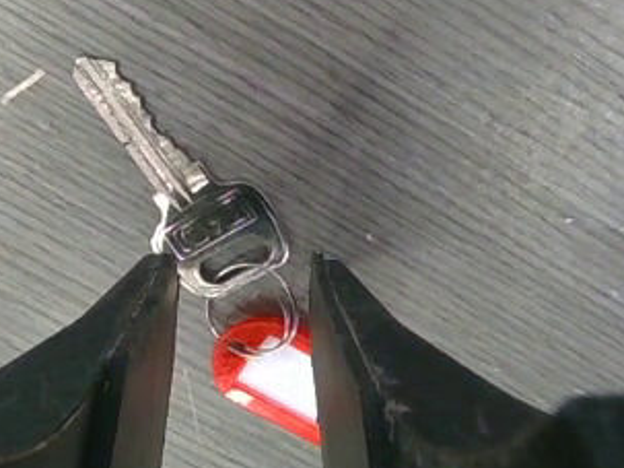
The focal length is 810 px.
- I'm checking: the surface at 497,341 further than 36 cm from the camera?
a. Yes
b. No
- b
- The surface at 513,137 is how far from the red plastic tag at 248,337?
a. 9.6 cm
b. 21.7 cm
c. 6.4 cm
d. 14.4 cm
- c
- At what distance from the camera does the red plastic tag at 248,337 appear?
a. 29.7 cm
b. 16.2 cm
c. 8.9 cm
d. 54.3 cm
- b
- Can you tell how far the surface at 398,110 is from the camera?
a. 14.1 cm
b. 9.9 cm
- a
- Between the surface at 361,75 and the surface at 274,122, how far is it in cm?
- 1.8 cm
- what is distance between the surface at 398,110 and the surface at 229,15
a. 0.9 cm
b. 1.8 cm
c. 3.3 cm
d. 6.3 cm
- c
- Please determine how far apart the surface at 497,341 and the surface at 344,13 are.
a. 3.6 cm
b. 7.1 cm
- b
- distance from camera to the surface at 361,75?
a. 13.9 cm
b. 53.0 cm
c. 27.1 cm
- a
